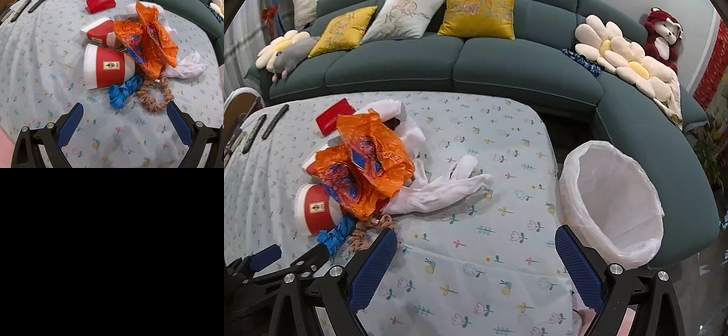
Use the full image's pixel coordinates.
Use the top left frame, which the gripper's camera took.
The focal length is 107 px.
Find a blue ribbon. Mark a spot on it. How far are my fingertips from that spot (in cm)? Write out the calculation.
Where the fingertips would meet: pixel (123, 99), depth ≈ 13.1 cm
Blue ribbon: pixel (122, 92), depth ≈ 18.1 cm
Forward = object depth - fingertip depth = 18.1 - 13.1 = 5.0 cm
Right of the fingertips ≈ -0.3 cm
Down from the fingertips ≈ 0.2 cm
Total distance = √(forward² + right² + down²) = √(5.0² + (-0.3)² + 0.2²) = 5.0 cm
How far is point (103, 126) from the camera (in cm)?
16.3
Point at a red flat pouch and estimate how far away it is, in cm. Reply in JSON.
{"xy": [100, 3], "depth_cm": 27.7}
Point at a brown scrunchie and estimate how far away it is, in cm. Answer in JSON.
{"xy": [153, 99], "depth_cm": 18.5}
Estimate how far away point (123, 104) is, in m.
0.17
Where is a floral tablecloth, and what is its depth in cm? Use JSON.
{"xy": [37, 67], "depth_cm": 18.3}
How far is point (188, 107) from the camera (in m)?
0.20
